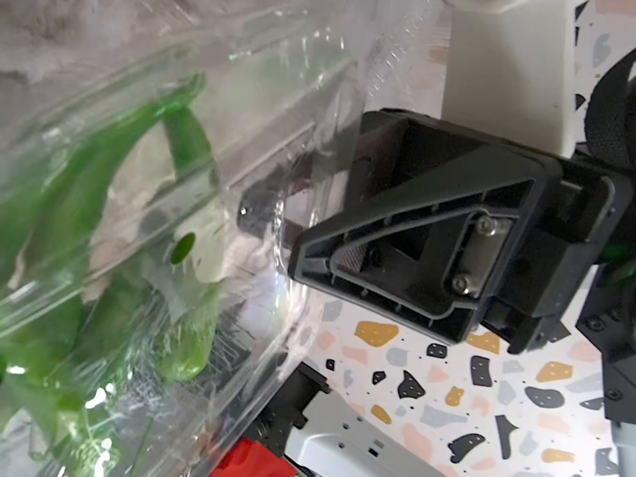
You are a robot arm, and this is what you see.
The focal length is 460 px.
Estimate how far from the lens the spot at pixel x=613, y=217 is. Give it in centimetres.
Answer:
18.2
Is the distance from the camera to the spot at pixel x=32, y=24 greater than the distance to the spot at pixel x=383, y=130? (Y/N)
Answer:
N.
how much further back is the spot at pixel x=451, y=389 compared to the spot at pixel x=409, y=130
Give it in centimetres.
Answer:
53.2
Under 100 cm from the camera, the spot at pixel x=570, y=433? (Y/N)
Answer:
Y.
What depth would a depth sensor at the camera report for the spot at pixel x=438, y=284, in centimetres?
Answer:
18.1
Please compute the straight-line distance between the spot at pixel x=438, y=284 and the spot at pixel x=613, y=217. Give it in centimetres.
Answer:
5.3
